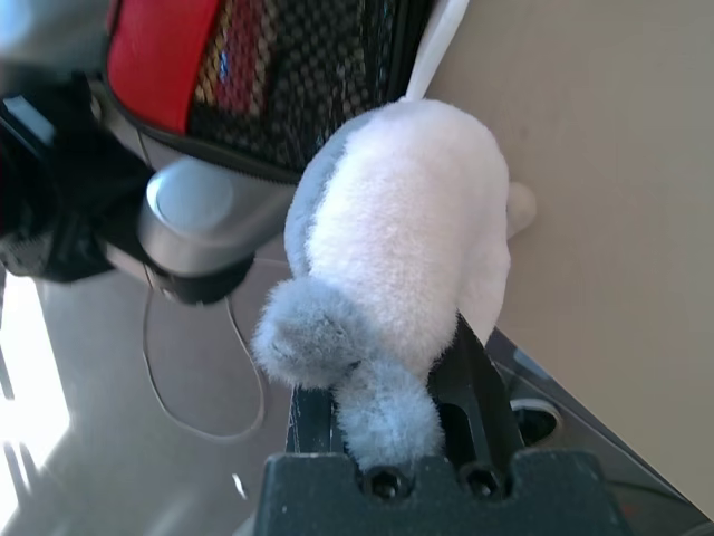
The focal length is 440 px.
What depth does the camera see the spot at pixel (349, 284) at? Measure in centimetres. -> Approx. 7.6 cm
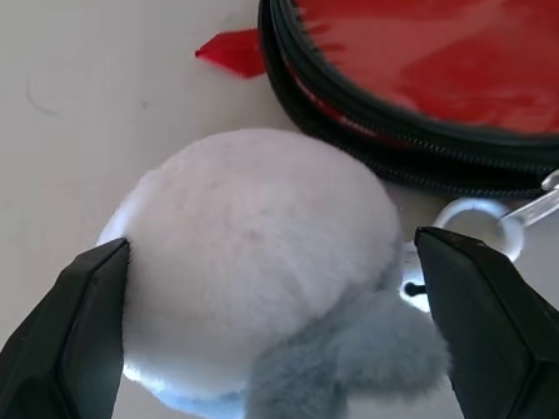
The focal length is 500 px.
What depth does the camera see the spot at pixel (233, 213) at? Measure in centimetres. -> Approx. 11.8 cm
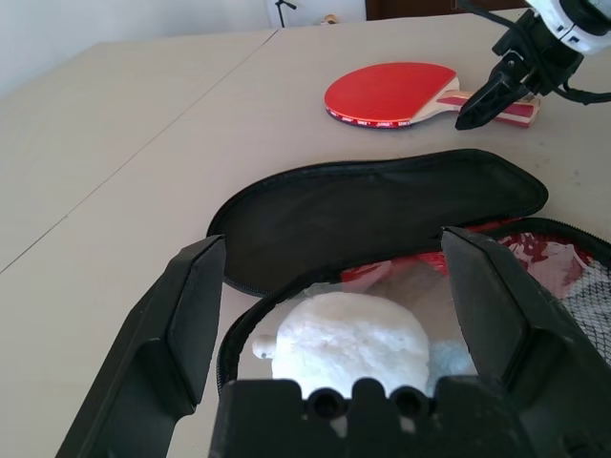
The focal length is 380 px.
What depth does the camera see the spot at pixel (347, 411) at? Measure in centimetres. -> Approx. 6.0 cm
